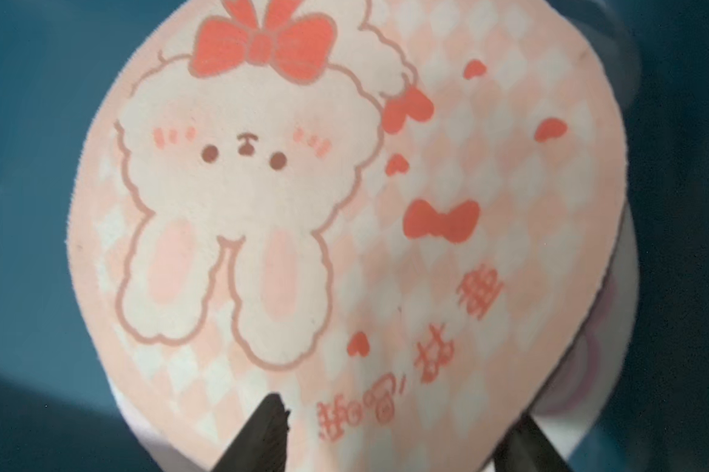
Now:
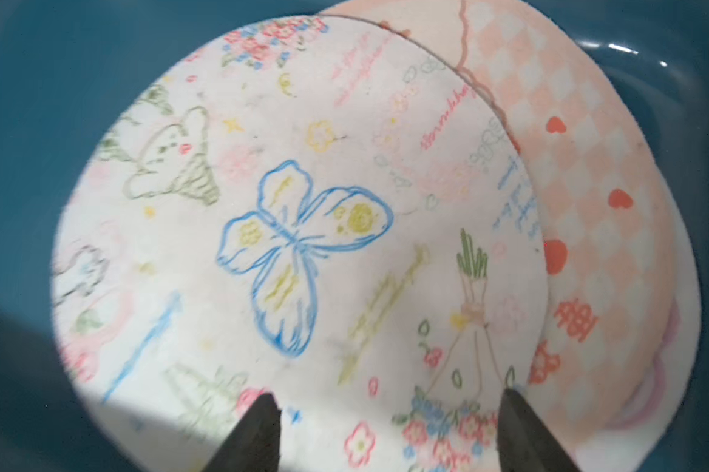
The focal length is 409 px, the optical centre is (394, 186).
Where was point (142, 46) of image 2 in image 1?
[32, 42]
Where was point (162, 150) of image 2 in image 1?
moved
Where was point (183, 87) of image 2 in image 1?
moved
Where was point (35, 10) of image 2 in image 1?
out of view
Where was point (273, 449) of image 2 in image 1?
on the gripper
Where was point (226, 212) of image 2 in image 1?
moved
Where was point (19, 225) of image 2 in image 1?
out of view
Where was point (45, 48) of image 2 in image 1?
out of view
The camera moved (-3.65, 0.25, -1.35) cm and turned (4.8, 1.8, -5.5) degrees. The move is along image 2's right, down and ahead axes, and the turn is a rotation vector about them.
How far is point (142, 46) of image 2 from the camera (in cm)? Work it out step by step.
In image 1: (32, 42)
Lens distortion: small, but non-square pixels can throw off triangulation
Depth by eye ~ 17.8 cm
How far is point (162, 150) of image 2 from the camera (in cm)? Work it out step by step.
In image 1: it moved, so can't triangulate
Depth by eye ~ 15.3 cm
